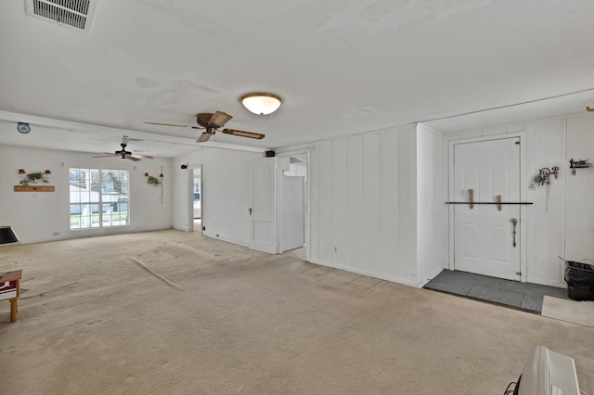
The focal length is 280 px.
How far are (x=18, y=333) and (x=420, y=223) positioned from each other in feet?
16.3

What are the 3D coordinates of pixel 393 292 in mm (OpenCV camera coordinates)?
(1358, 1332, 3918)

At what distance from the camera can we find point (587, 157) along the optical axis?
3773 mm

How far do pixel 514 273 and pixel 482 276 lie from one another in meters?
0.44

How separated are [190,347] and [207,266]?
282 centimetres

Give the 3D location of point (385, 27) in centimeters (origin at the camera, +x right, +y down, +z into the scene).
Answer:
(55, -107, 175)

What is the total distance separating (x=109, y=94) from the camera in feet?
9.58

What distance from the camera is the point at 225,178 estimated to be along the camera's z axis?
25.7 feet

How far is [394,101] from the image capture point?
3162 millimetres

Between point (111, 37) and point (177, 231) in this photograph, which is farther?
point (177, 231)

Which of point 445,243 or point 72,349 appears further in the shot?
point 445,243

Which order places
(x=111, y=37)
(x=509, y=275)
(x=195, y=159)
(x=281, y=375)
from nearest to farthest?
(x=111, y=37)
(x=281, y=375)
(x=509, y=275)
(x=195, y=159)

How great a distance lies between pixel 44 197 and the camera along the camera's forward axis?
25.0 ft

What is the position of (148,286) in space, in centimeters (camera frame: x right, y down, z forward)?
(-221, 134, 418)

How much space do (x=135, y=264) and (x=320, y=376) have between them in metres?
4.59

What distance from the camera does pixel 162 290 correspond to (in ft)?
13.2

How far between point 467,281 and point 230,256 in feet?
14.6

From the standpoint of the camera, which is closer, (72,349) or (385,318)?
(72,349)

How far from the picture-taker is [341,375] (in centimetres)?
220

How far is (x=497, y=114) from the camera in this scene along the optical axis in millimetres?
3738

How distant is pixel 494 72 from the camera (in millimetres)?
2424

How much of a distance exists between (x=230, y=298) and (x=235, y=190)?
4120mm

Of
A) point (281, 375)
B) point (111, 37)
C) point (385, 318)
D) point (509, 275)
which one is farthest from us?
point (509, 275)
